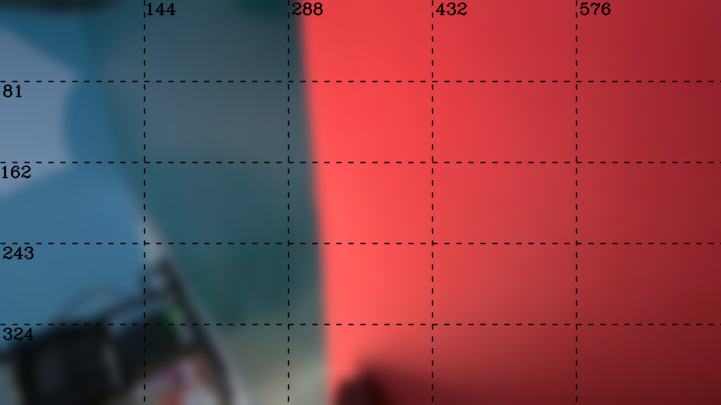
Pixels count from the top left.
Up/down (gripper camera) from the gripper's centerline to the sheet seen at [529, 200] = up
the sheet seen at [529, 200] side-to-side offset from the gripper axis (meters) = 0.027 right
